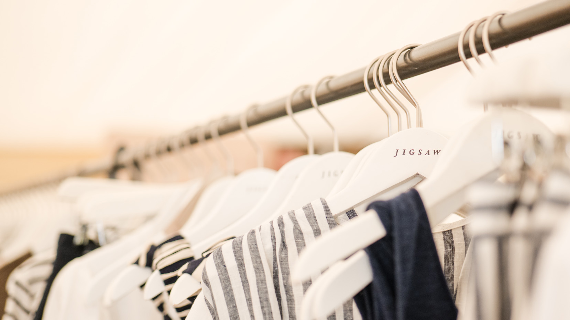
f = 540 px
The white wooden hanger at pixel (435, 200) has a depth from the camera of 45 centimeters.
